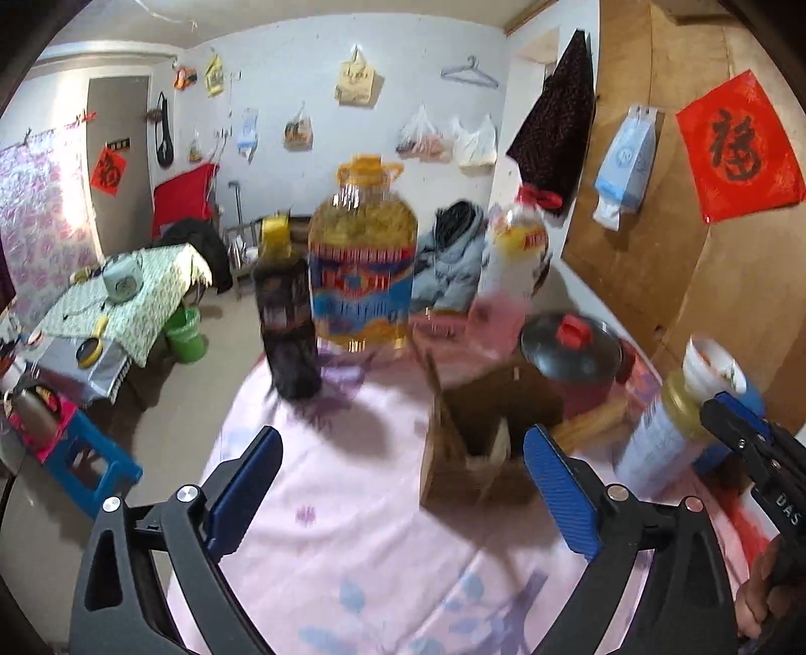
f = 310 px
Input: If this picture were rotated 180 degrees, would the dark sauce bottle at (287, 323) end up to the right or left of the lid?
Output: right
Input: Suppose the lid and the dark sauce bottle at (287, 323) swapped spots. In the image, which side of the dark sauce bottle at (287, 323) would the lid then be on: right or left?
Output: left
